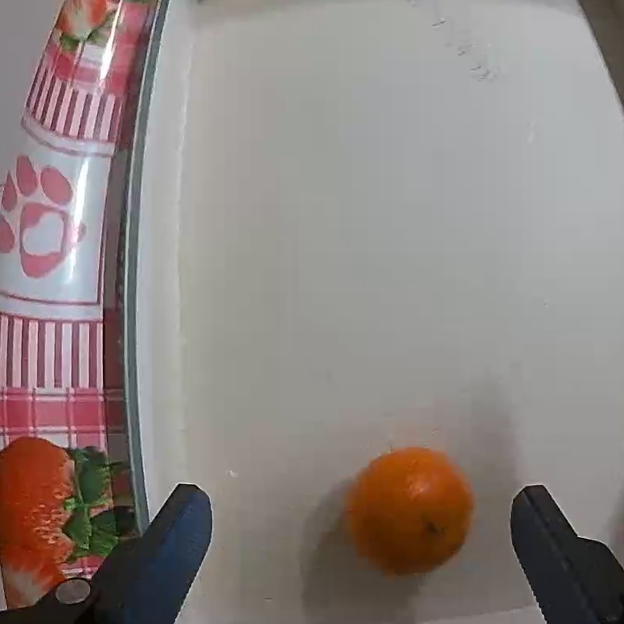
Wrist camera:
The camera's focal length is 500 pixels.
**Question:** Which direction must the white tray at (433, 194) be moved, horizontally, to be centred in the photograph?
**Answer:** left

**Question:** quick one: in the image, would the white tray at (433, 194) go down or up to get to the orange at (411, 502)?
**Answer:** down

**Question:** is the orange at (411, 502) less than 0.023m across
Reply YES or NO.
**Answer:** NO

